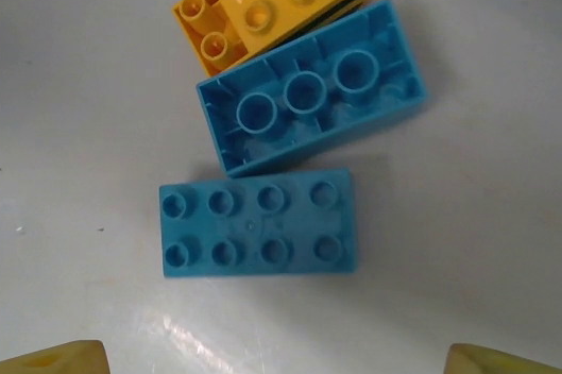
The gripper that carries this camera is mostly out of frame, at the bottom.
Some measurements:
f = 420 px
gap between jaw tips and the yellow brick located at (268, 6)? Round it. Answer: 10 centimeters
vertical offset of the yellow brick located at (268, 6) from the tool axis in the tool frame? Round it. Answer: up by 7 centimeters
